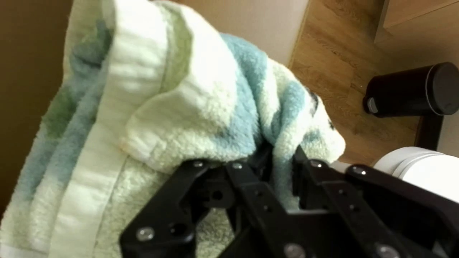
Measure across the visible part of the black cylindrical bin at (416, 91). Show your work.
Physical size ≈ 18.8 cm
Edge pixels: (410, 70), (411, 115)
Size in the image = √((411 − 410)² + (115 − 70)²) = 45 px
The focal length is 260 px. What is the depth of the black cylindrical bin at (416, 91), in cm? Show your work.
Distance from the camera = focal length × physical size ÷ size in the image = 260 × 18.8 ÷ 45 = 108.6 cm
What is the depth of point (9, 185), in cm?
32.3
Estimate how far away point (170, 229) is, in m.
0.087
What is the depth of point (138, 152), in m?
0.128
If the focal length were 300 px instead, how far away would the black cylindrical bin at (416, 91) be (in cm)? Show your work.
Distance from the camera = focal length × physical size ÷ size in the image = 300 × 18.8 ÷ 45 = 125.3 cm
